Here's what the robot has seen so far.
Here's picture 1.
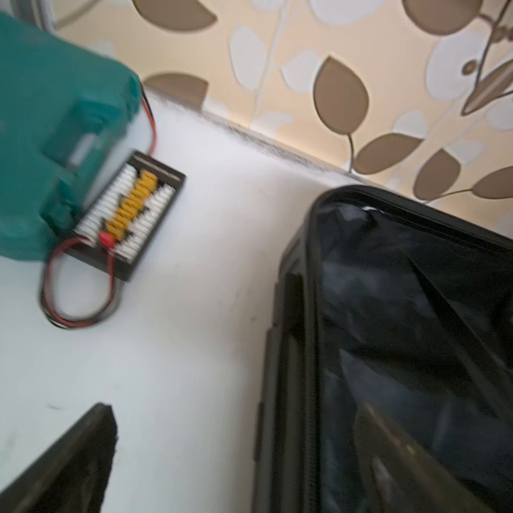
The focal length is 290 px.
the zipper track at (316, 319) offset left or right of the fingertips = Right 0.06 m
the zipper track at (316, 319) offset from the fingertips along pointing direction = 0.09 m
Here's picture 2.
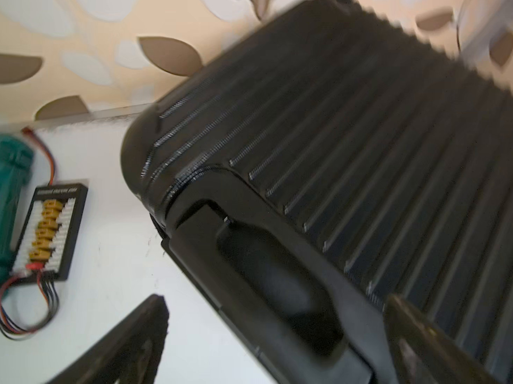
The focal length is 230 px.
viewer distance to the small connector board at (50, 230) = 0.34 m
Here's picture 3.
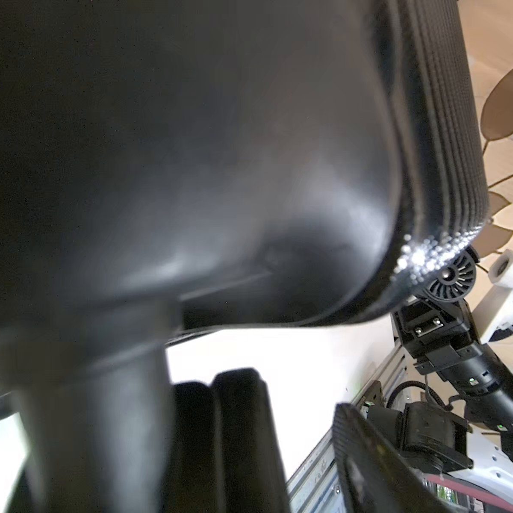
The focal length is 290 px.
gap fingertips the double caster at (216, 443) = 0.04 m
